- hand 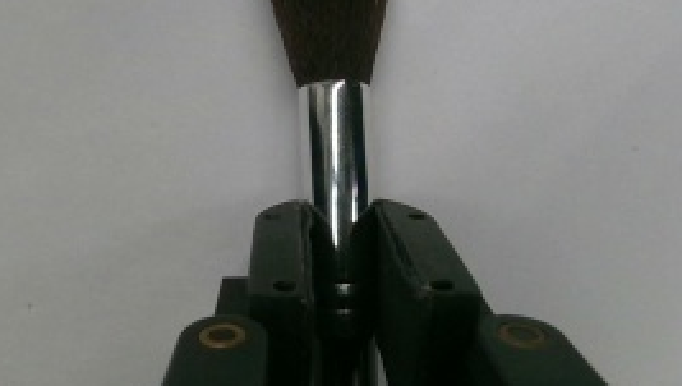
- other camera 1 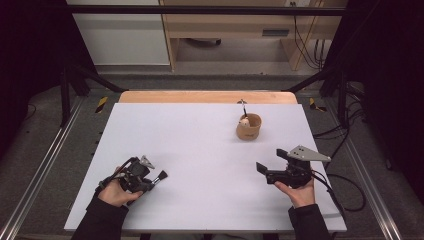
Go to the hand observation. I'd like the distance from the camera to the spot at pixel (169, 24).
roughly 11.4 centimetres
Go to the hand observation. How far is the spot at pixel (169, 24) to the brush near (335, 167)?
roughly 5.1 centimetres
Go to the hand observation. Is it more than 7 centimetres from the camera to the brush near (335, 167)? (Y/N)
Y
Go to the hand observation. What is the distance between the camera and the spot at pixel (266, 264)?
roughly 7.5 centimetres
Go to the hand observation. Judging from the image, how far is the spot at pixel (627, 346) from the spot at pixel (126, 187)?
roughly 10.7 centimetres
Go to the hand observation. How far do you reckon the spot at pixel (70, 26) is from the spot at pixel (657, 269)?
roughly 13.1 centimetres
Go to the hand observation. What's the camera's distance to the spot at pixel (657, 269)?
roughly 11.9 centimetres
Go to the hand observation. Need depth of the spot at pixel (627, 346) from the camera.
roughly 11.7 centimetres
